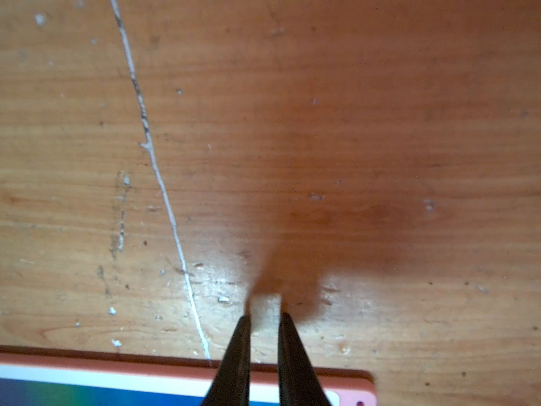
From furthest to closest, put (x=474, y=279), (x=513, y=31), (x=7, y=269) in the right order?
(x=7, y=269)
(x=474, y=279)
(x=513, y=31)

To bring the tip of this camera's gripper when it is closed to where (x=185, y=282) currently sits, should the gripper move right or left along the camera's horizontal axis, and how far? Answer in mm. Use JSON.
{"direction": "left", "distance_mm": 34}

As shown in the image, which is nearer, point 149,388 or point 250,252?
point 250,252

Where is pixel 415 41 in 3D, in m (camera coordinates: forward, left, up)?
(0.063, -0.041, 0.042)

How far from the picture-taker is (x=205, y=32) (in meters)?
0.068

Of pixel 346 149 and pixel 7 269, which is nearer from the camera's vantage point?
pixel 346 149

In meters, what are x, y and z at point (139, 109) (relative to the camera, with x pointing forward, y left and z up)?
(0.076, 0.044, 0.030)

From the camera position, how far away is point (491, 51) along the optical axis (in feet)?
0.206

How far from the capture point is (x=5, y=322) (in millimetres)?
113

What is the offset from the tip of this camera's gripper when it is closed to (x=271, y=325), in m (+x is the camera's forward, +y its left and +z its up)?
(0.001, -0.001, 0.001)

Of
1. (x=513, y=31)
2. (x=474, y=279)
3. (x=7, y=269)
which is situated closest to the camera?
(x=513, y=31)

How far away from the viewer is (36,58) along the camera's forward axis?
0.243ft

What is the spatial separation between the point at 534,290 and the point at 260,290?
97 millimetres

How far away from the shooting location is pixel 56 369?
0.116m

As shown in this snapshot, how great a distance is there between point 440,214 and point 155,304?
0.381ft

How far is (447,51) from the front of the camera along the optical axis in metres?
0.064

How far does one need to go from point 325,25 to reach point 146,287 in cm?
11.1

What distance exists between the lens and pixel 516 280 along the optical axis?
3.18 inches

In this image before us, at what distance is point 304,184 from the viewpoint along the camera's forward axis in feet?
0.256

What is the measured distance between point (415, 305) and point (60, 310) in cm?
15.6

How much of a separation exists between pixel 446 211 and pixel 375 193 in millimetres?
24

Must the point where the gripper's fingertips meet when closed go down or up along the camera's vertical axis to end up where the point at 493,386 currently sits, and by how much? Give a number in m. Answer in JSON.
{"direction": "down", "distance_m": 0.020}

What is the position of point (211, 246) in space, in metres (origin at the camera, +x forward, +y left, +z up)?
(0.089, 0.023, -0.016)

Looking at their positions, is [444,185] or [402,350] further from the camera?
[402,350]

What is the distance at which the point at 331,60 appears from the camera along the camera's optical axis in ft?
0.219

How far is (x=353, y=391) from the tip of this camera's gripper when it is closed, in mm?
45

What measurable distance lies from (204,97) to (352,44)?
4.7 centimetres
